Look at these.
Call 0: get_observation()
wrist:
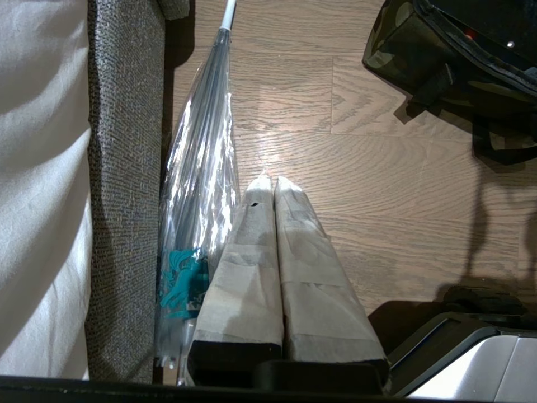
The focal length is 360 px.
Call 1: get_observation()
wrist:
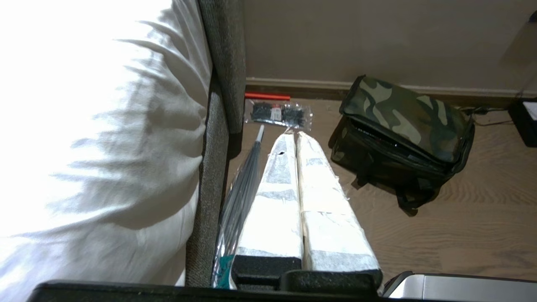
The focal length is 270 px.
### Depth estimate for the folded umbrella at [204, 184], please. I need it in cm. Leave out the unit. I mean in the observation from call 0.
55.6

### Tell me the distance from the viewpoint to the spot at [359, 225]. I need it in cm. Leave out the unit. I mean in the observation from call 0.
61.2

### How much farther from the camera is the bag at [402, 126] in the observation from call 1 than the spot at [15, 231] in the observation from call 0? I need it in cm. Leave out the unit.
52.1

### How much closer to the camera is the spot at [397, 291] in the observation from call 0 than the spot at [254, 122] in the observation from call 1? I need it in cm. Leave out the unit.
30.3

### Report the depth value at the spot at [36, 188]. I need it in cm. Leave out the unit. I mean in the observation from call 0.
19.7

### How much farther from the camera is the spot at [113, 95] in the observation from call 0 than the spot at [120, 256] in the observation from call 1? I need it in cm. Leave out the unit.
8.5

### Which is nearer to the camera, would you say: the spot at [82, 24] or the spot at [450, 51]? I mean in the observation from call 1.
spot at [82, 24]

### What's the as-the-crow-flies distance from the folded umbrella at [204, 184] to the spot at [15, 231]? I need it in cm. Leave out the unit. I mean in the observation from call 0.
38.4

